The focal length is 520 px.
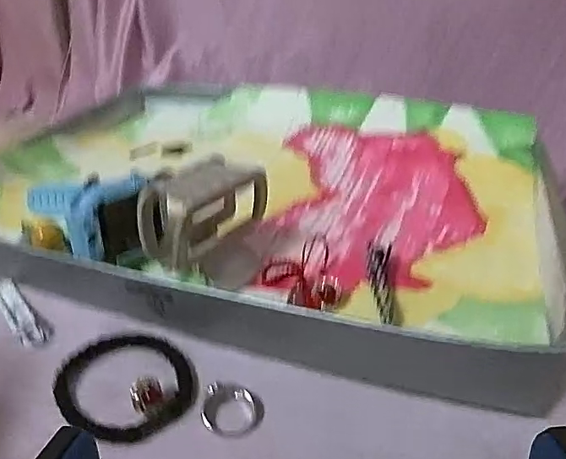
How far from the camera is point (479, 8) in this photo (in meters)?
0.841

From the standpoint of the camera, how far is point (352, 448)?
16.9cm

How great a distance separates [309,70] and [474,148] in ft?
2.213

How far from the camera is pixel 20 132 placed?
123.1cm

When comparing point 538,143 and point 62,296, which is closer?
point 62,296

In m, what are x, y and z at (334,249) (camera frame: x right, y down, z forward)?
(0.027, 0.010, 0.270)

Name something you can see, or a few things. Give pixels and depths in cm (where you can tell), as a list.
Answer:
- beige clip (204, 213)
- small earring (145, 393): 18.5 cm
- silver ring (230, 409)

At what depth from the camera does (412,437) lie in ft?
0.564

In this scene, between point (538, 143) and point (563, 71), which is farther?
point (563, 71)

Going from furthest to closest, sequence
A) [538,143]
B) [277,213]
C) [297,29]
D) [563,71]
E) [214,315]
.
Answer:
[297,29] → [563,71] → [538,143] → [277,213] → [214,315]

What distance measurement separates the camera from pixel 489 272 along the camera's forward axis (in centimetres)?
25.1

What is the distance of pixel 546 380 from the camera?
0.162m

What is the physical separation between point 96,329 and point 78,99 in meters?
0.997

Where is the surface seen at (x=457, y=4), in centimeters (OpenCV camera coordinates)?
(31.0, -41.9, 85.1)

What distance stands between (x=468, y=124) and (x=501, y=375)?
0.795ft

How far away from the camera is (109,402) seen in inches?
7.33

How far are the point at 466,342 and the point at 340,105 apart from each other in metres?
0.269

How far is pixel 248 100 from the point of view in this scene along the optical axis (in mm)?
419
